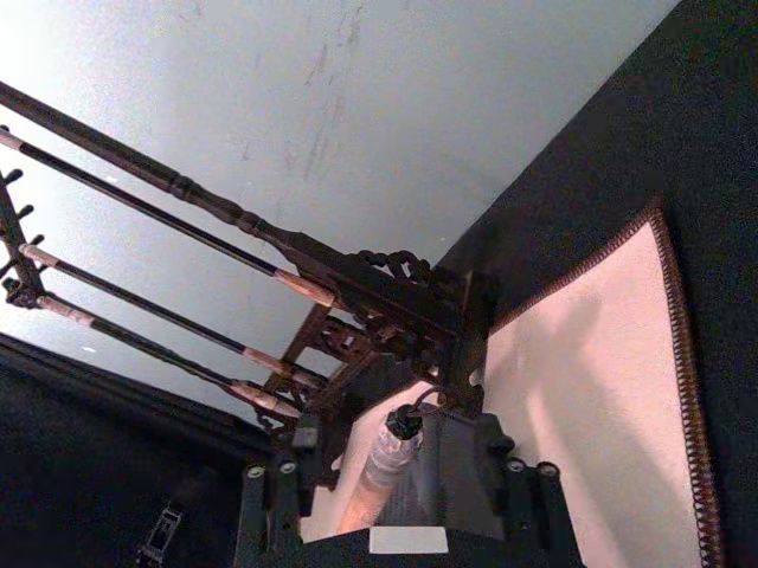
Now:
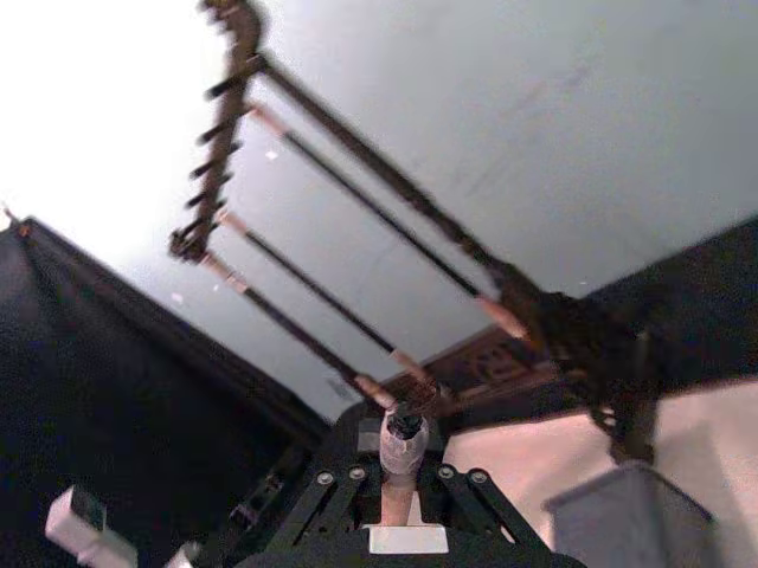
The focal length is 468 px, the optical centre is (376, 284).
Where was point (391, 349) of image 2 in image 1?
[242, 348]
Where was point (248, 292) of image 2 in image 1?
[95, 324]
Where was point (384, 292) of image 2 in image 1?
[273, 293]
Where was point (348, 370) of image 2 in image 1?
[223, 380]
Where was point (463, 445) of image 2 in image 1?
[362, 428]
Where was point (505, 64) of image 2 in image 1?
[283, 33]
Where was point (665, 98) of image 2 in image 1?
[437, 37]
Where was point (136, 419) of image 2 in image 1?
[70, 484]
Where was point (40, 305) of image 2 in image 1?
out of view
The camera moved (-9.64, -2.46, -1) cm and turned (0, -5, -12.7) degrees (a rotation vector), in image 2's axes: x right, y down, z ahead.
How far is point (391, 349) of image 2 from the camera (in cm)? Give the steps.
Match in image 1: (242, 348)
Lens distortion: small
Corrected for the turn = (242, 348) rotated by (0, 5, 12.7) degrees = (274, 321)
Disparity in x = 274 - 391 = -117 px
Pixels from centre = 274 - 376 = -102 px
Depth = (focal length * move right - pixels from centre * move ahead) / disparity = (468 * (-9.64) - (-102) * (-1)) / (-117) = (-4511.52 - 102) / (-117) = -4613.52 / (-117) = 39.4 cm
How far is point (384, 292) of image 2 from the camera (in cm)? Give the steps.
Match in image 1: (273, 293)
Lens distortion: small
Corrected for the turn = (273, 293) rotated by (0, 5, 12.7) degrees = (315, 275)
Disparity in x = 315 - 384 = -69 px
Pixels from centre = 315 - 376 = -61 px
Depth = (focal length * move right - pixels from centre * move ahead) / disparity = (468 * (-9.64) - (-61) * (-1)) / (-69) = (-4511.52 - 61) / (-69) = -4572.52 / (-69) = 66.3 cm
